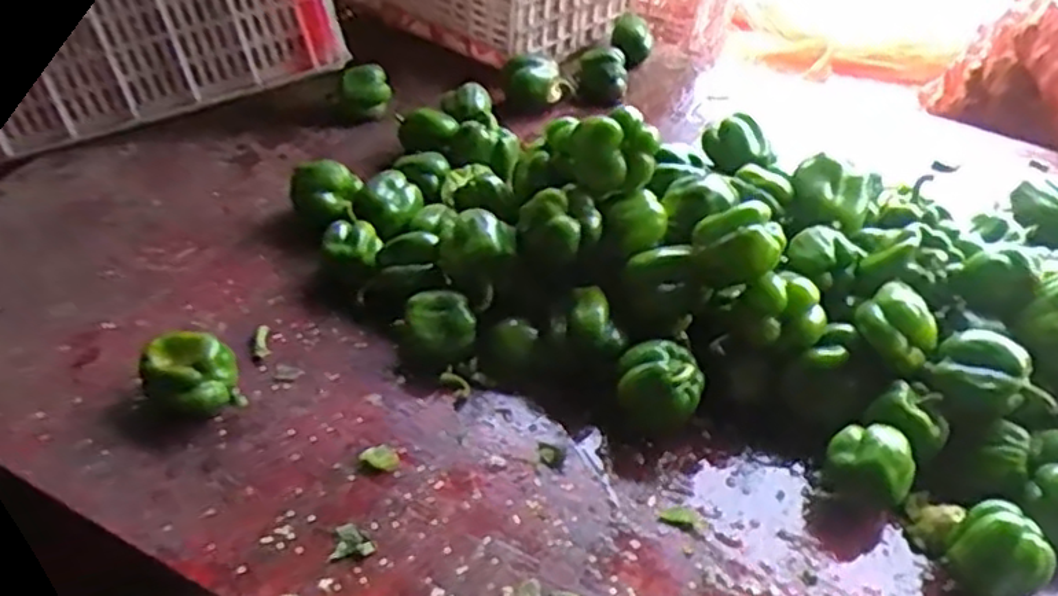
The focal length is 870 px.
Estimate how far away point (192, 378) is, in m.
0.822
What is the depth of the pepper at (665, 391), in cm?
84.8
